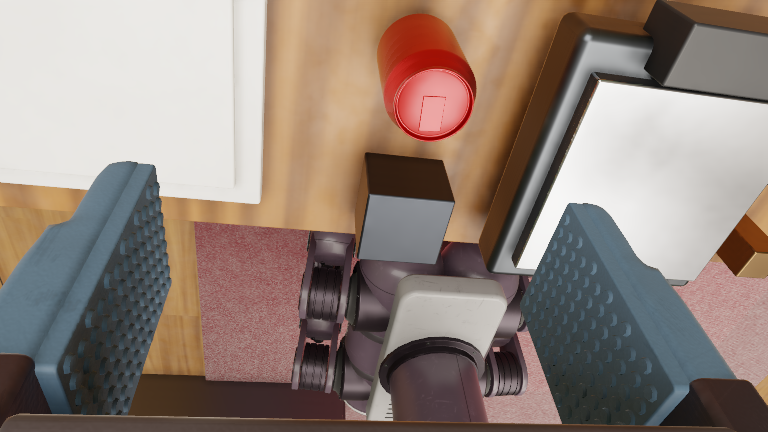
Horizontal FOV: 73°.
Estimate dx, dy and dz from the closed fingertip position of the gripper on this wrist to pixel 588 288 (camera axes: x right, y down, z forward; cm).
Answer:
(5.0, 0.9, -1.6)

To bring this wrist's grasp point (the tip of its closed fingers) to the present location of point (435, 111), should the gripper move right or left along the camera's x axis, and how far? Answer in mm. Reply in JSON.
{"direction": "right", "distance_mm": 37}

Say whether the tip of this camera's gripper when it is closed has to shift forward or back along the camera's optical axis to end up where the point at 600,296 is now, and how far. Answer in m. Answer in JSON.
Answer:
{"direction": "back", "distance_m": 0.021}

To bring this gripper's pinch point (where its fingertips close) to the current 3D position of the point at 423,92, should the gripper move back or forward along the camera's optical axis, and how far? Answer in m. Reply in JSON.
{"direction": "forward", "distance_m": 0.185}

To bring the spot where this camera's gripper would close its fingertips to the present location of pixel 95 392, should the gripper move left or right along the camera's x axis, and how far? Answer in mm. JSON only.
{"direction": "left", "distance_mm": 43}

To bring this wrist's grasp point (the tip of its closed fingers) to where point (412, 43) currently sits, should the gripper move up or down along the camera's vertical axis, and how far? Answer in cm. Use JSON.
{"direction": "up", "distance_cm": 11.5}

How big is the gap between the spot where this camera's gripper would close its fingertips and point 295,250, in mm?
1426

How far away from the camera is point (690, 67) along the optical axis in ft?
1.043

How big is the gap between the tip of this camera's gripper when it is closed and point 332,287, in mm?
800

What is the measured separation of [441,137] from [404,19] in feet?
0.303

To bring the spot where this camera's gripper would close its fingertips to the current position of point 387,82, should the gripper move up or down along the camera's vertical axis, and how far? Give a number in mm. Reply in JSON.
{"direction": "up", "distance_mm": 90}

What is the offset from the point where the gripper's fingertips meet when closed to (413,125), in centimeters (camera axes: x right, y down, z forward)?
(2.4, -6.4, 19.9)

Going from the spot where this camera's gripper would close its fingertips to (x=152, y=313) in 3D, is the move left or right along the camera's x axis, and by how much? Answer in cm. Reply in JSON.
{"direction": "left", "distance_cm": 4.8}

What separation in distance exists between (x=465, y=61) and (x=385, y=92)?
2.07 inches

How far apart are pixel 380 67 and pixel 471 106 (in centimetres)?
7.2

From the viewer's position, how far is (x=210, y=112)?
386 mm

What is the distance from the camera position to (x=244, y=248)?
1511 mm

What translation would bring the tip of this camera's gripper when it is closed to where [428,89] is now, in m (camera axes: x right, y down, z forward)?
(0.032, -0.084, 0.184)

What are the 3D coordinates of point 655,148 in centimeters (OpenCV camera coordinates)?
(19.2, -4.8, 36.9)

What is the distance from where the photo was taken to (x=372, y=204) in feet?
1.330
